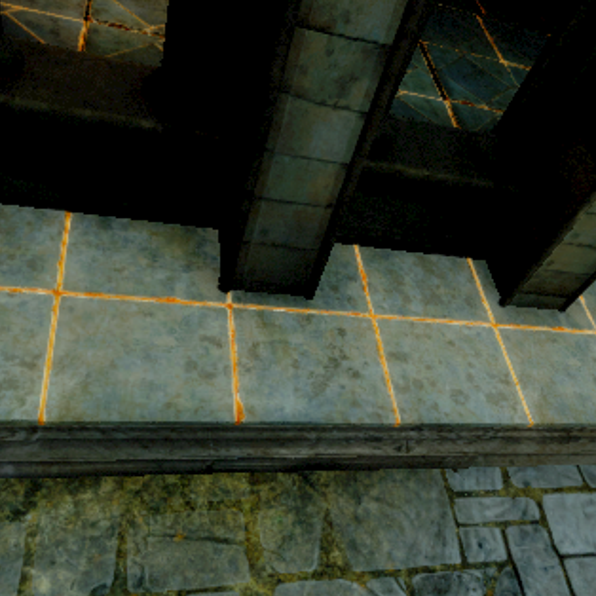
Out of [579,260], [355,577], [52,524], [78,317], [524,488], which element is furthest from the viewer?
[579,260]

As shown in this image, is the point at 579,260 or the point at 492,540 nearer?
the point at 492,540

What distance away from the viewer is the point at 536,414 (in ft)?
14.8

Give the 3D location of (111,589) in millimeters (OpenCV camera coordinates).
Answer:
(-1001, 1586, 3309)

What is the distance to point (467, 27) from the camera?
7375 millimetres

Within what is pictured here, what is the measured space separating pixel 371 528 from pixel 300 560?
1.75 feet

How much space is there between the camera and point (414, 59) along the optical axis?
6.43 m

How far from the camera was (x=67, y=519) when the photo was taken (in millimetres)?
3485

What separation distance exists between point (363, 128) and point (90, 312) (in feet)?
6.90

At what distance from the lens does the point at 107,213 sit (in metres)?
4.63

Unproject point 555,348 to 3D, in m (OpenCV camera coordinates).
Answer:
(2.22, 0.44, 5.04)

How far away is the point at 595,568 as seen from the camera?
162 inches

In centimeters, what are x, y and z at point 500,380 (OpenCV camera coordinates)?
(160, 65, 464)

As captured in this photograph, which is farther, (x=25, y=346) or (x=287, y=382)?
(x=287, y=382)

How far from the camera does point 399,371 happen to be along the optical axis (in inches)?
174

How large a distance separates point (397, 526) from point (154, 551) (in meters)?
1.56

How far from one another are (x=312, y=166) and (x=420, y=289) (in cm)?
171

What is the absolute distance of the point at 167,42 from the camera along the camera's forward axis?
398cm

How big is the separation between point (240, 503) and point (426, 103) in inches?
163

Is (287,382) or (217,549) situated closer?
(217,549)

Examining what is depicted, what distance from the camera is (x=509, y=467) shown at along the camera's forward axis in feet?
14.7

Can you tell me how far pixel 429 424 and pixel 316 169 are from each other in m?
1.92

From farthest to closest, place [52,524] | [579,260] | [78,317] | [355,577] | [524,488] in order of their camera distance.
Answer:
[579,260], [524,488], [78,317], [355,577], [52,524]
